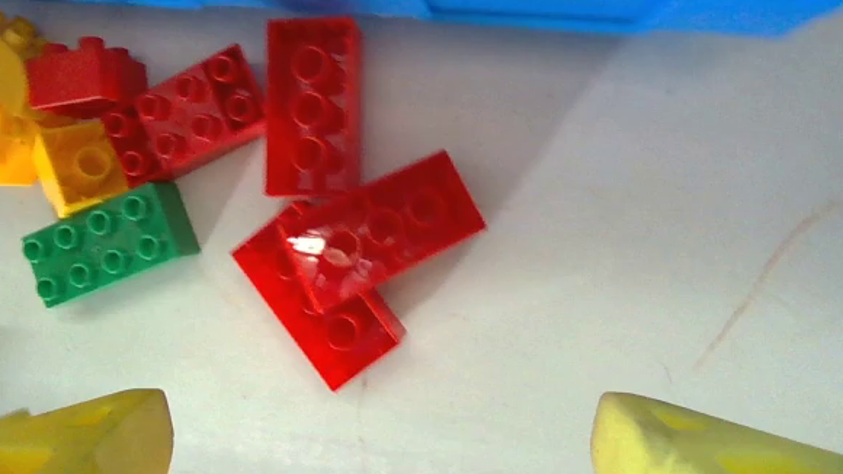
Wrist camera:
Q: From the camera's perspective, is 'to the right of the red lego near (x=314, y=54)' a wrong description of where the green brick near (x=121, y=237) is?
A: yes
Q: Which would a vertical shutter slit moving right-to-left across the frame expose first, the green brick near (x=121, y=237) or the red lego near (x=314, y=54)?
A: the red lego
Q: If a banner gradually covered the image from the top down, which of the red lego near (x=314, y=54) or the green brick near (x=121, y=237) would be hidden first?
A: the red lego
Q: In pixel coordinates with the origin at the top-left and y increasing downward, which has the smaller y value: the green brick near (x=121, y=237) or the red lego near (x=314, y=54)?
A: the red lego
